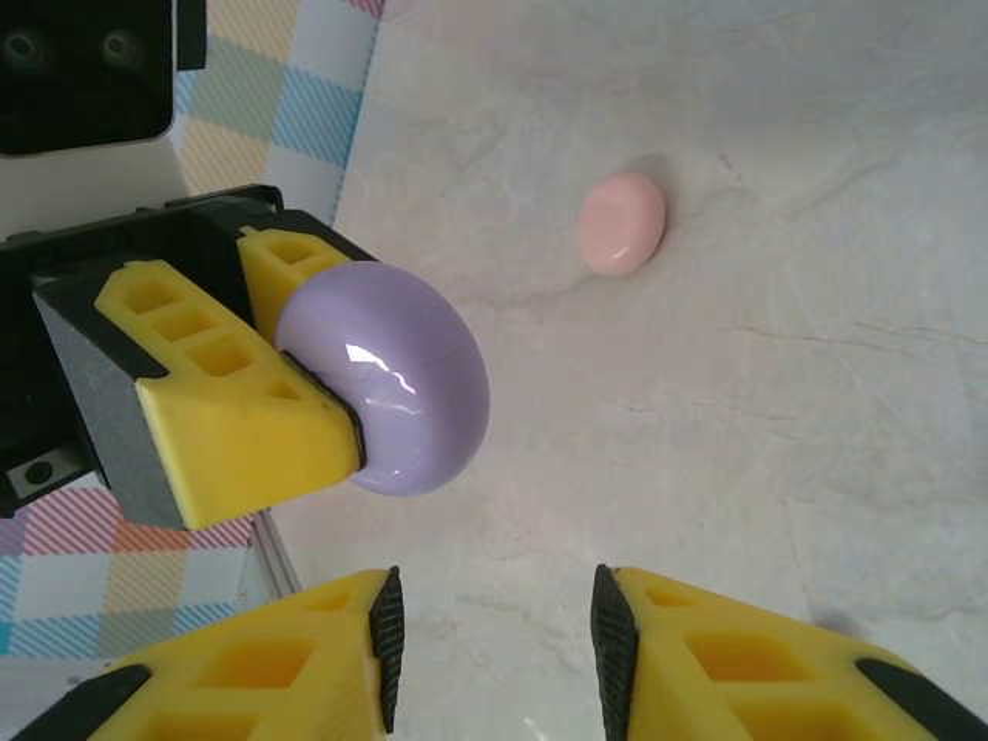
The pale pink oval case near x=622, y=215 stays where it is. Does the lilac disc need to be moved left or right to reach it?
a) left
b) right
b
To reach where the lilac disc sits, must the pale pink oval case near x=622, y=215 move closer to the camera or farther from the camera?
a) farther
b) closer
b
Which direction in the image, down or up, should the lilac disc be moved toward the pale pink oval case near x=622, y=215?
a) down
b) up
b
